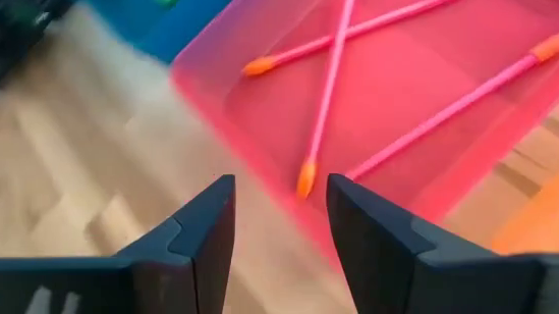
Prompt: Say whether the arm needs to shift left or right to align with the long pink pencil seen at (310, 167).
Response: right

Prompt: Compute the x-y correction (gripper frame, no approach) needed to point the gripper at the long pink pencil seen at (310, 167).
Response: right 0.032 m and down 0.058 m

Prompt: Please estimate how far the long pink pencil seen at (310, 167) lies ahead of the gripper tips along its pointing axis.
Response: 0.128 m

